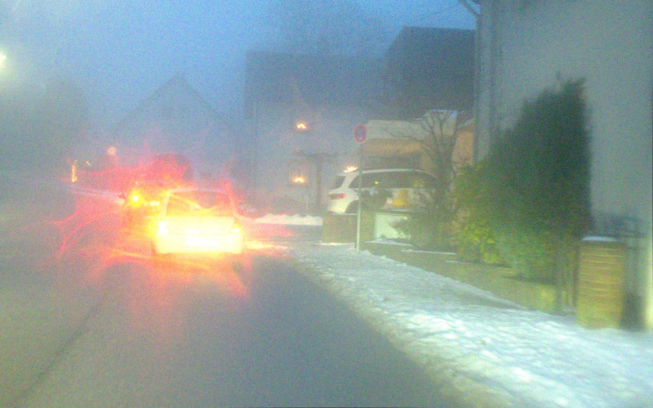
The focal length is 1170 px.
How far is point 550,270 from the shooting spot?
1475 centimetres

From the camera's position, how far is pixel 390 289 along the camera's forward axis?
1562 cm

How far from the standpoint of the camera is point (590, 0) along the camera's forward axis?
18.3 m

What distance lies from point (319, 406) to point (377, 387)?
3.02 feet

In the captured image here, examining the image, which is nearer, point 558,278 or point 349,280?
point 558,278

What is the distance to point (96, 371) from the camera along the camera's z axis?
9.50 m

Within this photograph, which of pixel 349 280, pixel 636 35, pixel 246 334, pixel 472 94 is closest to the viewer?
pixel 246 334

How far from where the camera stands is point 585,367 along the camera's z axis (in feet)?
31.8

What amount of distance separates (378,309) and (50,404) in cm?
606

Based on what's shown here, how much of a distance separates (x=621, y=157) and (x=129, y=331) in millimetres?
8001

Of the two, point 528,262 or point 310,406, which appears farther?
point 528,262

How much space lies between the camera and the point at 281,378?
9233 millimetres

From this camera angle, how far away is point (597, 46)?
1775cm

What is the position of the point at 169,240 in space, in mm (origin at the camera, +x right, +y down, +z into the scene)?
(-2624, 689, 19750)

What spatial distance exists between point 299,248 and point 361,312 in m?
11.1

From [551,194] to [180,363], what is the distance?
6273 mm

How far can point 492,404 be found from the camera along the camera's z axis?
25.9 feet

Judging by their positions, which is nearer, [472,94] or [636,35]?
[636,35]

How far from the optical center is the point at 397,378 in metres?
9.22

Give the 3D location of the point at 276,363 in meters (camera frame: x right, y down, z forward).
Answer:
(-0.40, 1.36, 9.74)

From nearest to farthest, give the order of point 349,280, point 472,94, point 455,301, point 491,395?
point 491,395, point 455,301, point 349,280, point 472,94

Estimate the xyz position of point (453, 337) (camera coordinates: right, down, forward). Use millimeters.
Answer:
(1233, 1302, 11099)

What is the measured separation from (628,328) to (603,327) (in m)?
0.25
